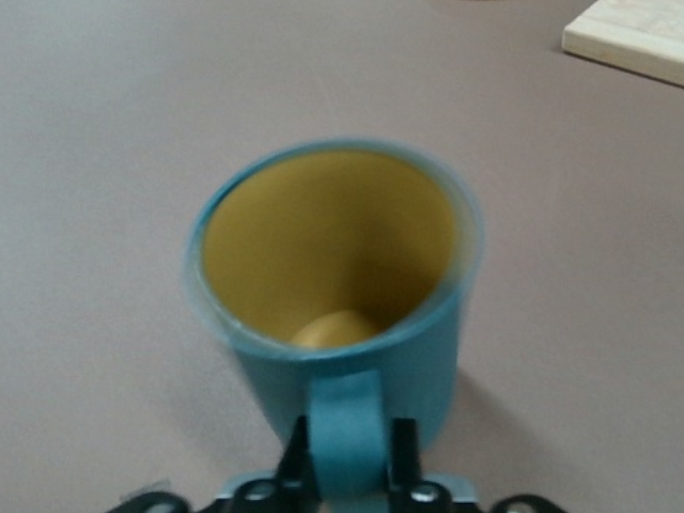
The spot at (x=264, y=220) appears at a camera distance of 19.2 cm.
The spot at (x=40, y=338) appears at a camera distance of 29.2 cm.
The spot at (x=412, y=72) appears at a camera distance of 39.4 cm.
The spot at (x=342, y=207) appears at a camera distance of 20.1 cm.
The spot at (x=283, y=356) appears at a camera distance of 14.4 cm.
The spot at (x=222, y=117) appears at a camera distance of 39.9 cm.
